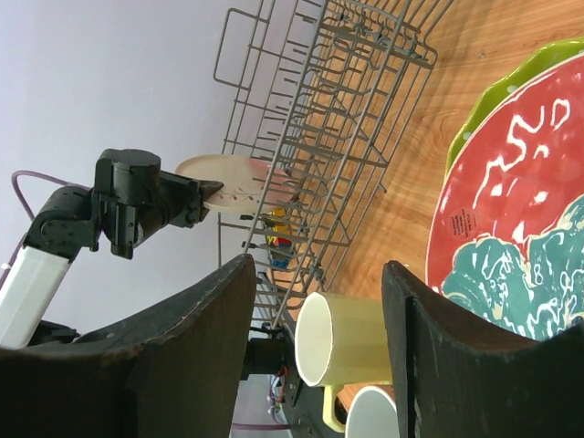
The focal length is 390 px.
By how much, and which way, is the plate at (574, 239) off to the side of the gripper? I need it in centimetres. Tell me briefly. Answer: 13.9 centimeters right, approximately.
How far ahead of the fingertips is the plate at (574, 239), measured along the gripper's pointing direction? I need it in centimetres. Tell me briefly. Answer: Still 4.7 centimeters.
